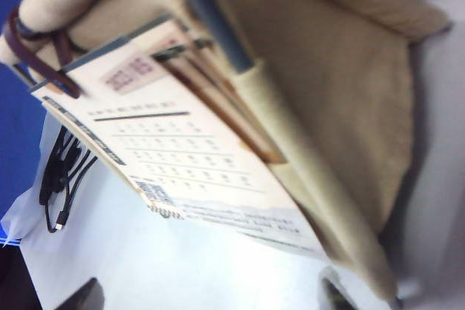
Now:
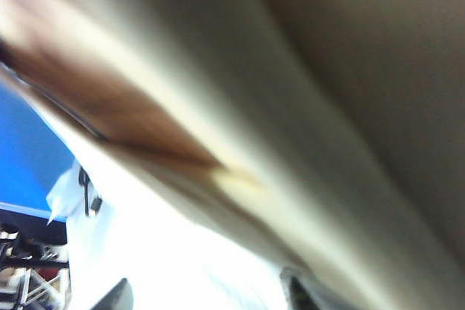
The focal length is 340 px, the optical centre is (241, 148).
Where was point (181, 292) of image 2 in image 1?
[175, 254]
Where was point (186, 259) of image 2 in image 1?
[176, 229]
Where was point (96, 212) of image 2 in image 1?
[63, 225]
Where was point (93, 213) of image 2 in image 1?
[60, 226]
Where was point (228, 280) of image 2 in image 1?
[218, 229]
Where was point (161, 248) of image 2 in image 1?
[149, 229]
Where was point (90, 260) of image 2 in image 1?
[63, 267]
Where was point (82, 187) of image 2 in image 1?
[42, 205]
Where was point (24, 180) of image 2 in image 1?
out of view
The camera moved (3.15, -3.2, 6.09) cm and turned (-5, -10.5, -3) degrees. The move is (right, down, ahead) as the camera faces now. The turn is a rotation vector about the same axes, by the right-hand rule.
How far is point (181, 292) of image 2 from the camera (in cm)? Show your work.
In image 1: (175, 254)
Lens distortion: small
Without the rotation = (175, 254) rotated by (5, 10.5, 3) degrees = (234, 219)
Parallax in y = 219 − 292 = -73 px
Pixels from centre = 219 − 148 = 71 px
Depth = (focal length × move down − pixels from centre × move ahead) / parallax = (340 × (-3.2) − 71 × 6.09) / (-73) = (-1088 − 432.39) / (-73) = -1520.39 / (-73) = 20.8 cm
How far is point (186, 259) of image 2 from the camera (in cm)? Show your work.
In image 1: (176, 229)
Lens distortion: small
Without the rotation = (176, 229) rotated by (5, 10.5, 3) degrees = (236, 195)
Parallax in y = 195 − 259 = -64 px
Pixels from centre = 195 − 148 = 47 px
Depth = (focal length × move down − pixels from centre × move ahead) / parallax = (340 × (-3.2) − 47 × 6.09) / (-64) = (-1088 − 286.23) / (-64) = -1374.23 / (-64) = 21.5 cm
